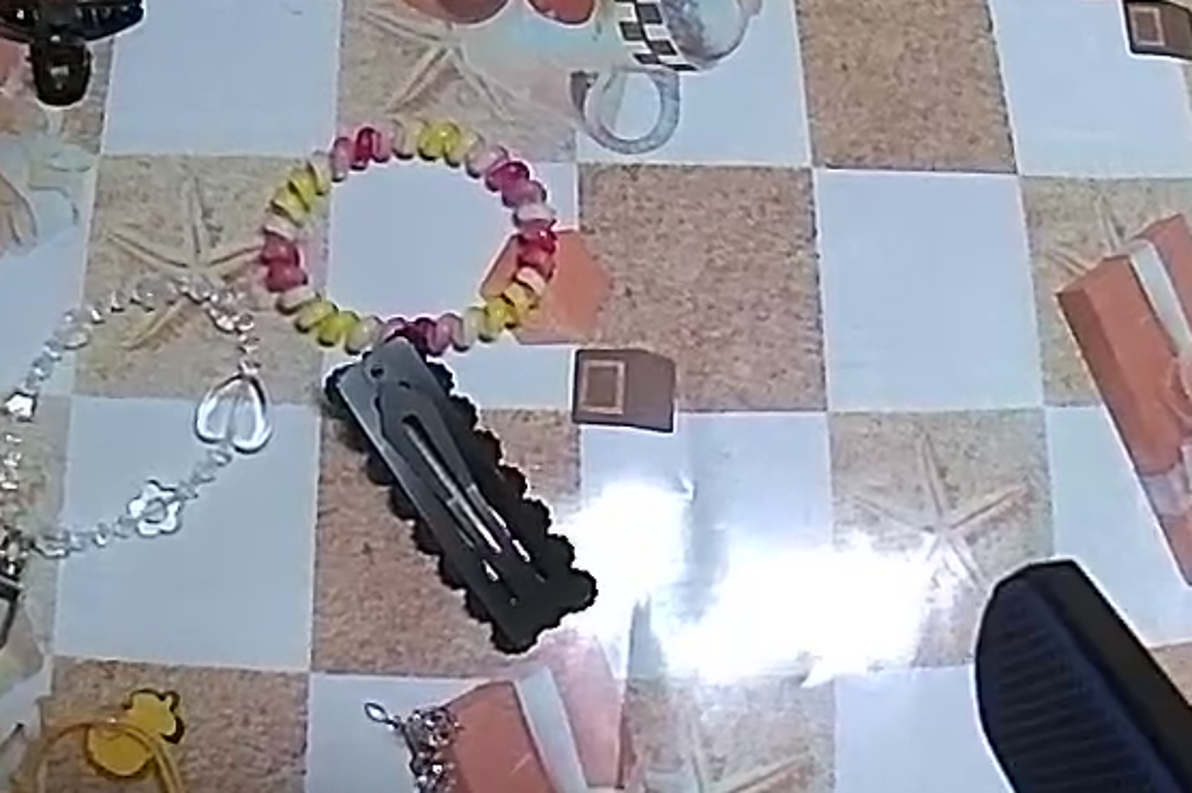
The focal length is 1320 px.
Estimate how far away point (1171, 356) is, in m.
0.32
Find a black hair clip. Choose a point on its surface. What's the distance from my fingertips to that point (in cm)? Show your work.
Where the fingertips would meet: at (426, 568), depth ≈ 12.9 cm
Black hair clip: at (421, 438), depth ≈ 31.3 cm
Forward = object depth − fingertip depth = 31.3 − 12.9 = 18.4 cm
Right of the fingertips ≈ 0.0 cm
Down from the fingertips ≈ 1.9 cm
Distance = √(forward² + right² + down²) = √(18.4² + 0.0² + 1.9²) = 18.5 cm
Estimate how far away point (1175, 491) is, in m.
0.31
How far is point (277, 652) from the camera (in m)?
0.30
